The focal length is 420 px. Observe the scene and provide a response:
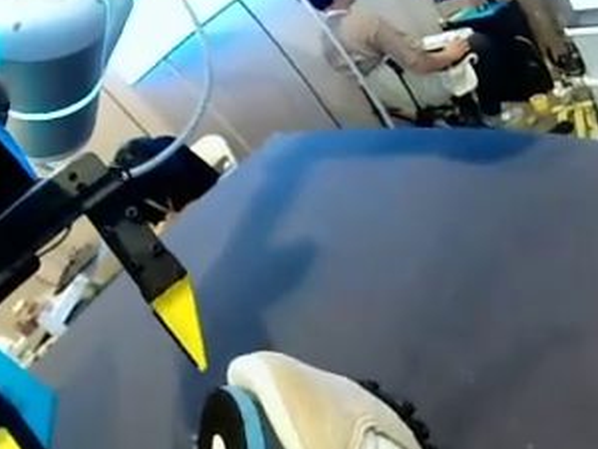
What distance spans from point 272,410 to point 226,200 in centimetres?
69.7

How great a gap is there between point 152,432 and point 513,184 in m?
0.39

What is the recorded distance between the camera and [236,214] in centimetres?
67.9

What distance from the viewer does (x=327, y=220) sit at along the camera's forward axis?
0.47 meters

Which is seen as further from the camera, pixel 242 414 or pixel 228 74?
pixel 228 74

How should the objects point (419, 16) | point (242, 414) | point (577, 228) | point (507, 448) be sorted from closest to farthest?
point (242, 414)
point (507, 448)
point (577, 228)
point (419, 16)

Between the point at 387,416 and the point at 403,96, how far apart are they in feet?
6.46

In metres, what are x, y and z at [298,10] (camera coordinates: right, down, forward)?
(0.026, -1.069, 1.906)

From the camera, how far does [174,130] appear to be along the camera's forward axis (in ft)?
6.50

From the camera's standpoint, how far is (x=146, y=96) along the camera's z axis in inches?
73.89

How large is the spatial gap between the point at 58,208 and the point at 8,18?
0.18 meters

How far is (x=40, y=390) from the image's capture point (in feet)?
1.74

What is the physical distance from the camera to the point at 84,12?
25.8 centimetres

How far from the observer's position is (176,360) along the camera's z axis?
1.357ft

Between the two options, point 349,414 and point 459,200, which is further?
point 459,200

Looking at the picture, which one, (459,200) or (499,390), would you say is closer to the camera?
(499,390)

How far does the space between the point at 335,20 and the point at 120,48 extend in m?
0.96

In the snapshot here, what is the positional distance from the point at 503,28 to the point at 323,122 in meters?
1.16

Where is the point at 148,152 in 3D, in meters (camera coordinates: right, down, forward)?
(-0.475, -0.250, 1.305)

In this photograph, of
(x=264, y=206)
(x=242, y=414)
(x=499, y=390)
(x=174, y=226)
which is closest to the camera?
(x=242, y=414)

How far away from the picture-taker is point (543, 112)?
1955mm

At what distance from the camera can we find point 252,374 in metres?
0.12

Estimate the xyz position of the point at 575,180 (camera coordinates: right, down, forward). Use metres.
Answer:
(0.217, -0.049, 0.283)
